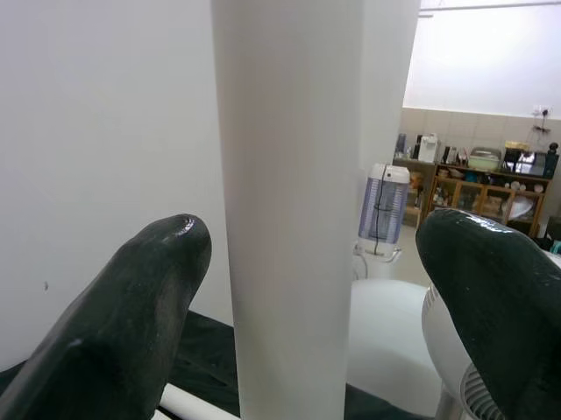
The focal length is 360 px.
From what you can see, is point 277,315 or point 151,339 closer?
point 151,339

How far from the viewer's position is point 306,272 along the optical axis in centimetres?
8.5

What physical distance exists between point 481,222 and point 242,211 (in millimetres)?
57

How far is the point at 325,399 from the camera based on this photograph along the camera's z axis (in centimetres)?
9.8

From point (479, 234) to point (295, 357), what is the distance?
53 mm

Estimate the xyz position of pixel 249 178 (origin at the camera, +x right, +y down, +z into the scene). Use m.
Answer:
(-0.008, -0.009, 0.080)

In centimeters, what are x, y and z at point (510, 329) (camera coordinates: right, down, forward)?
(4.2, 2.1, 6.7)

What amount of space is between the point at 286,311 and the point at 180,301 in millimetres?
26

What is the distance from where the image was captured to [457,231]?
0.275 feet

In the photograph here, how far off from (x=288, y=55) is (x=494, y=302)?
0.208 feet

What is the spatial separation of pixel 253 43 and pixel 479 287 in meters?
0.068

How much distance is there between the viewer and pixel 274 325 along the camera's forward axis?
0.293 feet

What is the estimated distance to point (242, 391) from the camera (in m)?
0.104

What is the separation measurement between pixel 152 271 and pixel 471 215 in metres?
0.076

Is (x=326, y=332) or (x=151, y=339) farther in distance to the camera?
(x=326, y=332)

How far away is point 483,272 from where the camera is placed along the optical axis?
73mm

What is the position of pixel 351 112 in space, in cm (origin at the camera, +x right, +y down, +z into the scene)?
(1.4, -2.3, 7.6)

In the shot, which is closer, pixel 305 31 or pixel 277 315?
pixel 305 31

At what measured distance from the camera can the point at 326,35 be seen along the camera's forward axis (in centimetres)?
6.8

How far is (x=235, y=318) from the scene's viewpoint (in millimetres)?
98

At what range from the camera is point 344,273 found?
91 mm
